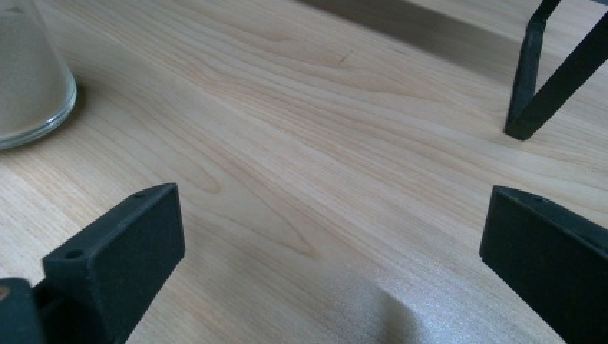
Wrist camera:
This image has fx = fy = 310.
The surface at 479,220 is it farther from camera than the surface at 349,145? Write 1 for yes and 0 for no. 0
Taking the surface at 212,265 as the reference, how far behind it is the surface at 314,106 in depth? Depth-wise, the surface at 314,106 exceeds the surface at 212,265 by 9.3 centimeters.
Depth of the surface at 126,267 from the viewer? From the viewpoint of this photo, the surface at 126,267 is 6.6 centimeters away.
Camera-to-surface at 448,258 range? The surface at 448,258 appears at a camera distance of 17.7 centimeters.
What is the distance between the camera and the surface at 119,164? In camera coordinates, the surface at 119,164 has a depth of 20.8 centimeters.
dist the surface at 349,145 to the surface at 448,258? The surface at 448,258 lies at a distance from the surface at 349,145 of about 10.0 centimeters.
